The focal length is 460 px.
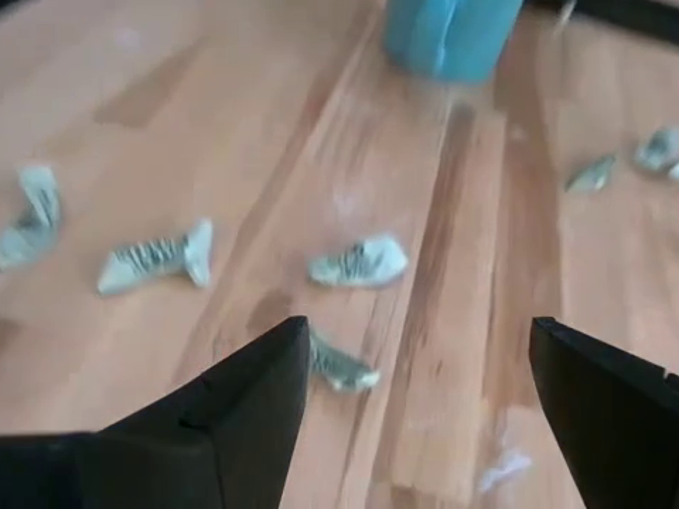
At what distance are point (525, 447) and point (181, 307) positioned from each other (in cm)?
17.3

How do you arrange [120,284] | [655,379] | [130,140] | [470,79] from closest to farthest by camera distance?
[655,379] → [120,284] → [130,140] → [470,79]

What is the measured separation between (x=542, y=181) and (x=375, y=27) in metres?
0.202

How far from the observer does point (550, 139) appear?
0.339m

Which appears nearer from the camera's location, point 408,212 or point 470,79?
point 408,212

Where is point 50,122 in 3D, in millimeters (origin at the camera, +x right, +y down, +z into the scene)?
(-167, -77, 281)

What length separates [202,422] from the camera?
6.2 centimetres

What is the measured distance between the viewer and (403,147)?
31.0 cm

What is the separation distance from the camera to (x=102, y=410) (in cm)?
19.3

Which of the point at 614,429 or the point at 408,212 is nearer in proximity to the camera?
the point at 614,429

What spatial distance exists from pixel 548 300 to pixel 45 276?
0.845ft

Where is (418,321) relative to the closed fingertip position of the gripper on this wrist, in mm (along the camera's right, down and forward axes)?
(20, 16, 126)

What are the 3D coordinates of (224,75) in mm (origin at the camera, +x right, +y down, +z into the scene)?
(-79, -125, 327)

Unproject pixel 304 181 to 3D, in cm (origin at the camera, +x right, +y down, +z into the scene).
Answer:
(-2.0, -4.4, 28.0)

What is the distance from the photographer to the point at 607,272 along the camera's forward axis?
0.270 m

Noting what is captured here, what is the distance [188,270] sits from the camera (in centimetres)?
22.6

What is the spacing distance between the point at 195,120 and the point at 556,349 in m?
0.269

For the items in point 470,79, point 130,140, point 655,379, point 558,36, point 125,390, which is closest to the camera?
point 655,379

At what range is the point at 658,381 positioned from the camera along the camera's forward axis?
0.067m

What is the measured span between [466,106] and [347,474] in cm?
27.7

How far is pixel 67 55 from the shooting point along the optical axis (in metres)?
0.316

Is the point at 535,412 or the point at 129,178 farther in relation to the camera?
the point at 129,178

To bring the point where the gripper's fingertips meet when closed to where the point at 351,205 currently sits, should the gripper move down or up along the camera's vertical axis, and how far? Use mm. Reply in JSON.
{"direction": "up", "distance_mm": 48}

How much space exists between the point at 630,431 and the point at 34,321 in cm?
23.0

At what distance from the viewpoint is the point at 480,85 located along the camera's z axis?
14.43 inches

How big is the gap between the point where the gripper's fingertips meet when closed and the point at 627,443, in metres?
0.048

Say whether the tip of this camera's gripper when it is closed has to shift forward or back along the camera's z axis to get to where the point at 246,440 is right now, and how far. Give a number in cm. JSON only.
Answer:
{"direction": "back", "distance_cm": 3.8}
